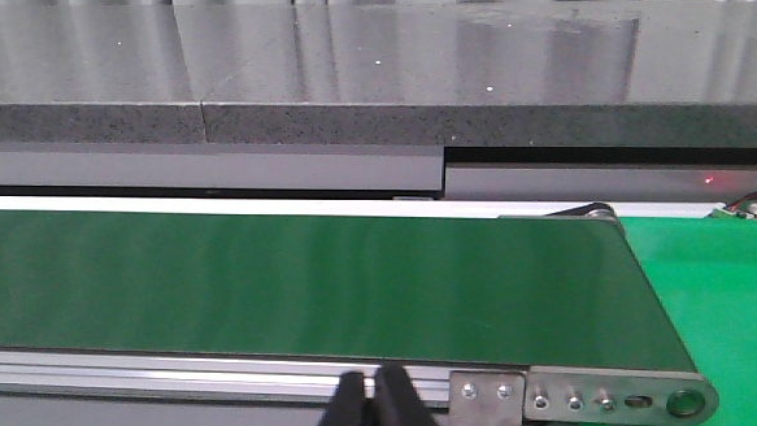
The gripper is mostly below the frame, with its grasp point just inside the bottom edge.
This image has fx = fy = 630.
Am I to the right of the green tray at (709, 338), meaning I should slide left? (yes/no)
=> No.
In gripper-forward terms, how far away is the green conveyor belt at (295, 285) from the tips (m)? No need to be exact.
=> ~0.22m.
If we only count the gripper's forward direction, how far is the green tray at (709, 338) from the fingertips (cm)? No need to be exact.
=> ~25cm.
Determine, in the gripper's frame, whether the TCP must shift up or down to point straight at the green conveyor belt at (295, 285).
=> Down.
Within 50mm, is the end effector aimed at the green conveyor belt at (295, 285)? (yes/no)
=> No.
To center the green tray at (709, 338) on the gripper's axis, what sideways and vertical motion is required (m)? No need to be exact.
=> Right by 0.21m / down by 0.12m.
